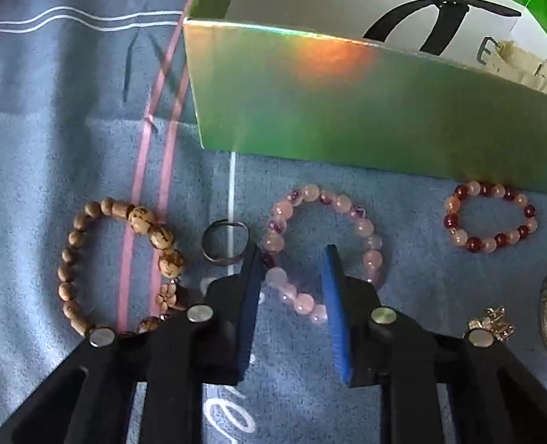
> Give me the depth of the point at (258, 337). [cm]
12.3 cm
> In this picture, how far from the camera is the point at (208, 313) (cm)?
7.9 cm
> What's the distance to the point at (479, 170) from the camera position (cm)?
14.2 cm
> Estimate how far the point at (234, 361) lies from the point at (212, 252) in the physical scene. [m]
0.068 m
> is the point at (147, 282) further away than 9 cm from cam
Yes
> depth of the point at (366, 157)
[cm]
14.3 cm
